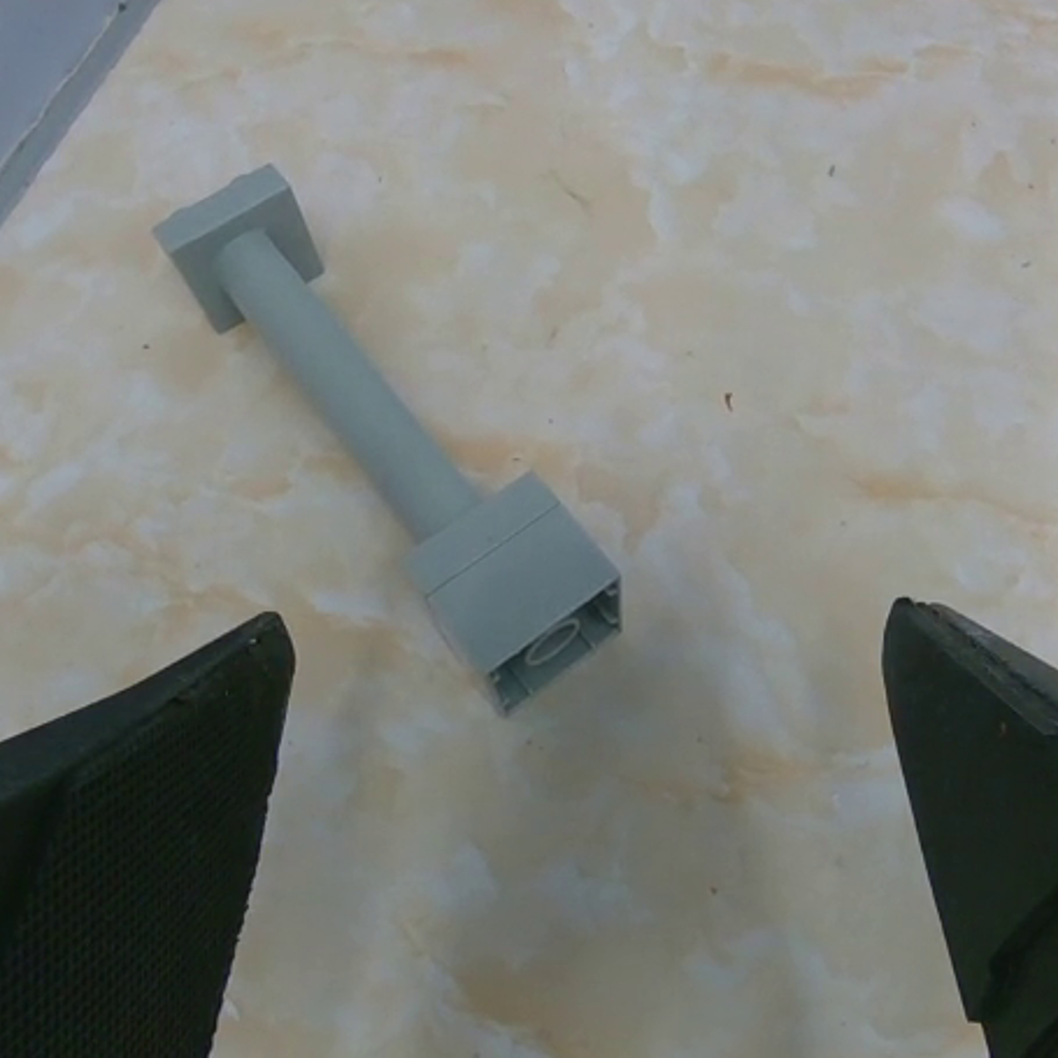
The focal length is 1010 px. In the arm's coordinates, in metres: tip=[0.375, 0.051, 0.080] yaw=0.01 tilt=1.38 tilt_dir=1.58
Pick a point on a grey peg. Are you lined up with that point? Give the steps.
Grey peg: at (515, 575)
Spot straight below the gripper: (609, 748)
Error right in the image ≈ -0.017 m
Error up in the image ≈ 0.023 m
Image right, in the arm's axes = (cos(yaw), sin(yaw)) = (cos(0.01), sin(0.01)) = (1.000, 0.010)
Image up, in the arm's axes = (-sin(yaw), cos(yaw)) = (-0.010, 1.000)
Move = error right × image right + error up × image up = -0.017 × (1.000, 0.010) + 0.023 × (-0.010, 1.000) = (-0.017, 0.023) m
New position = tip + move = (0.375, 0.051) + (-0.017, 0.023) = (0.358, 0.074) m
Length of the move = √((-0.017)² + 0.023²) = 0.029 m
Lined up (within 0.02 m)? 0.029 ≥ 0.02, so no
